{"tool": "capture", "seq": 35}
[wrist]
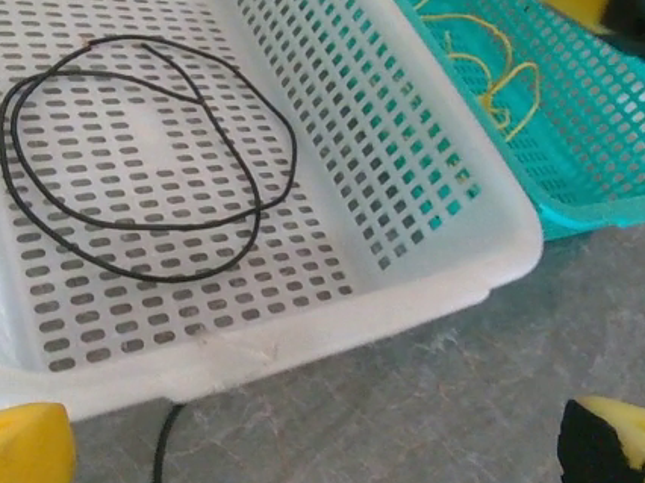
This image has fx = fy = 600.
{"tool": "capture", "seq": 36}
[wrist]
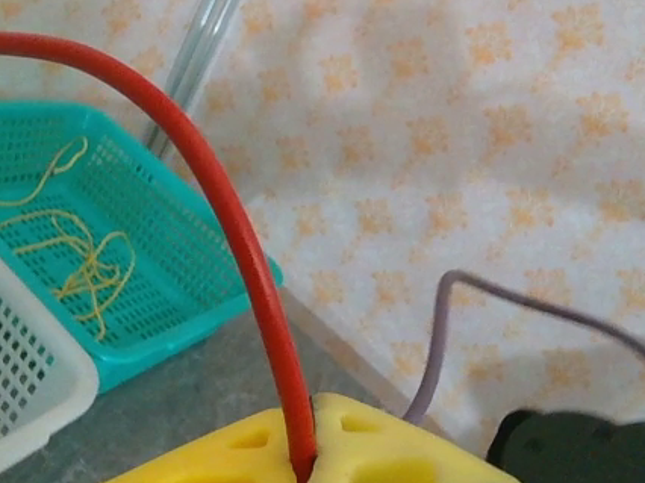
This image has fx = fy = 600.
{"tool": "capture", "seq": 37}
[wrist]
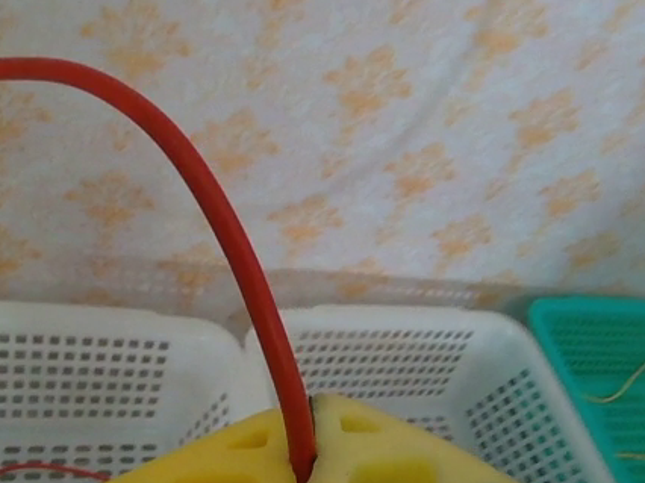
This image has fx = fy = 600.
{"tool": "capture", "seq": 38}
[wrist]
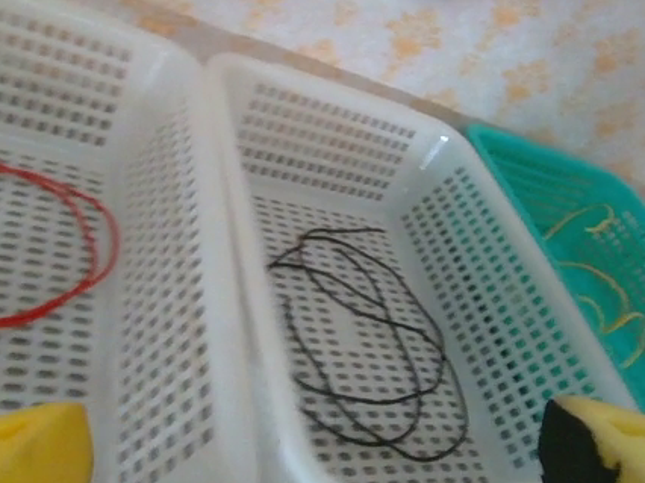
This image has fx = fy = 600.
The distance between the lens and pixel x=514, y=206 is 51 cm.
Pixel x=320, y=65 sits 53 cm from the camera.
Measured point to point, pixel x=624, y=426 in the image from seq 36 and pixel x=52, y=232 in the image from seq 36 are 61 cm apart.
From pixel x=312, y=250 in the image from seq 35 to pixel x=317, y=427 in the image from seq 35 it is 10 cm.
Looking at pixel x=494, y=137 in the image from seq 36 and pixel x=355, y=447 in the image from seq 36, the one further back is pixel x=494, y=137 in the image from seq 36.
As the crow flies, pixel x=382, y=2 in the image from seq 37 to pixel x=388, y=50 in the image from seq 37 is 3 cm.
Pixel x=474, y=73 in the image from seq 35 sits 56 cm from the camera.
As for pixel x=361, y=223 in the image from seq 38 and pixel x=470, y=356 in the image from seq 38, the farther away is pixel x=361, y=223 in the image from seq 38.
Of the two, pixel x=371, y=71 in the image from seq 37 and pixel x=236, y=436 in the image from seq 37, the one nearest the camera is pixel x=236, y=436 in the image from seq 37.
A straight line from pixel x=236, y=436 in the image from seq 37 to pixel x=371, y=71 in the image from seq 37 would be 32 cm long.
